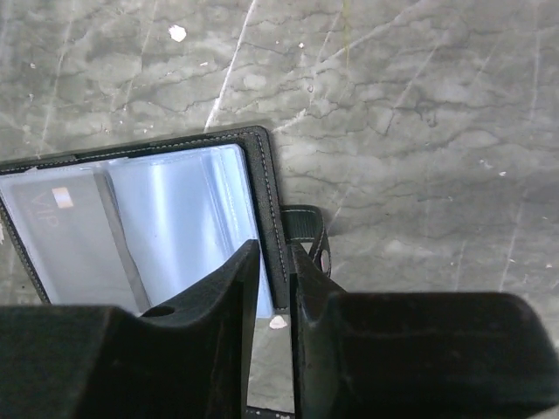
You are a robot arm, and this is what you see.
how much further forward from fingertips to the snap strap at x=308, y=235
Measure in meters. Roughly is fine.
Approx. 0.02 m

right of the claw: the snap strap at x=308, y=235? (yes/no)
Yes

